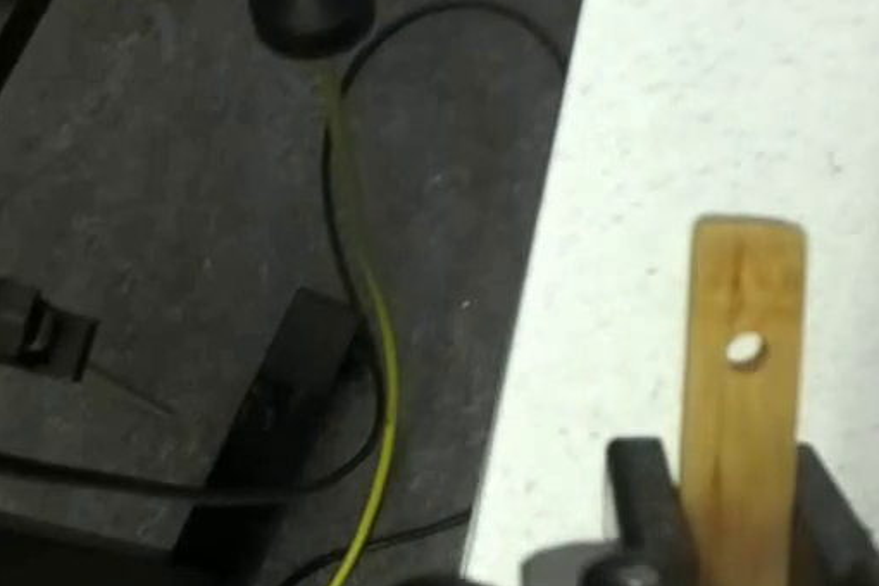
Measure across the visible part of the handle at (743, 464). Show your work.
Physical size ≈ 1.3 cm
Opposite edges: (680, 461), (795, 467)
Apparent size = √((795 − 680)² + (467 − 461)²) = 115 px
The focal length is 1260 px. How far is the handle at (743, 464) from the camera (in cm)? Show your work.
Depth = focal length × physical size ÷ apparent size = 1260 × 1.3 ÷ 115 = 14.2 cm
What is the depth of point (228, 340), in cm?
120.2
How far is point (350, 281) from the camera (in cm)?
116.5
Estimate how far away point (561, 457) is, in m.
0.32
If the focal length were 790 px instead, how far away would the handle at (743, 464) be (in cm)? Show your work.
Depth = focal length × physical size ÷ apparent size = 790 × 1.3 ÷ 115 = 8.9 cm
